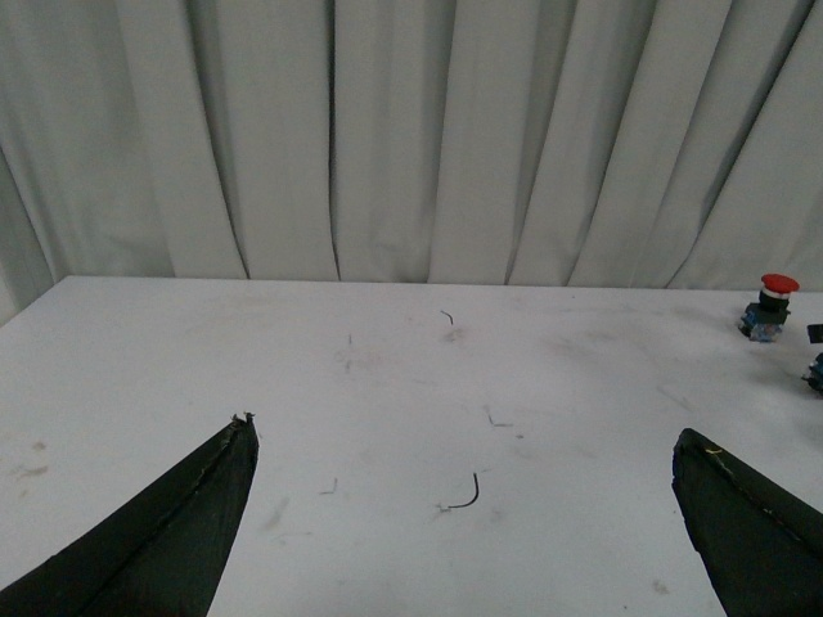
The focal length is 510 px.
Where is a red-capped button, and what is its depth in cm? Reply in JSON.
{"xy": [778, 283], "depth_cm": 58.8}
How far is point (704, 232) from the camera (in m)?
0.66
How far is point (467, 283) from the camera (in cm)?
70.5
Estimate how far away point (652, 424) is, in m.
0.48
